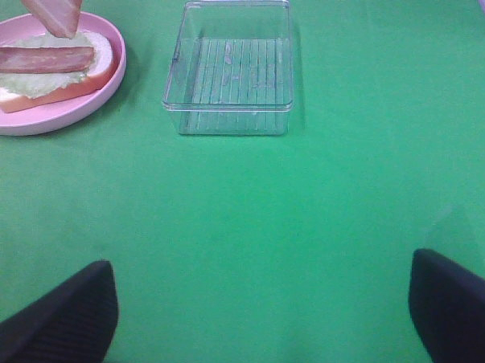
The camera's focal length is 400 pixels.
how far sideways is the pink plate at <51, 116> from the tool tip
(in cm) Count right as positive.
-21.0
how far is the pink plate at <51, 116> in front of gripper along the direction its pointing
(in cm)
32.4
